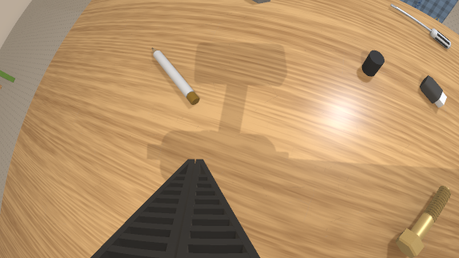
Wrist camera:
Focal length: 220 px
Prompt: What is the forward (approach-axis) distance from the jaw tips to the screwdriver? Reply in plain English.
Response: About 4.6 in along the axis.

Prompt: I need to know whether the plug is less than 6.2 in from the hand's fingertips. Return a boolean.
Response: false

Prompt: By how much, and which way, is the cap off to the side of the gripper? Reply in plain English.
Response: That's 7.6 in to the right.

Prompt: In the direction the gripper is pointing, how far off is the marker? Reply in plain English.
Response: 5.5 in forward.

Prompt: How much further along its pointing direction must the tool tip go to reach the level of the cap? Reply in plain English.
Response: 3.3 in or so.

Prompt: Along the gripper frame's vertical axis, how far is the screwdriver from where the gripper points? Reply in plain English.
Response: 6.7 in up in the tool frame.

Prompt: Operator question: how far should I jog the arm left/right and up/down to center on the bolt? Reply in plain English.
Response: Adjust 8.4 in to the right and 2.7 in down.

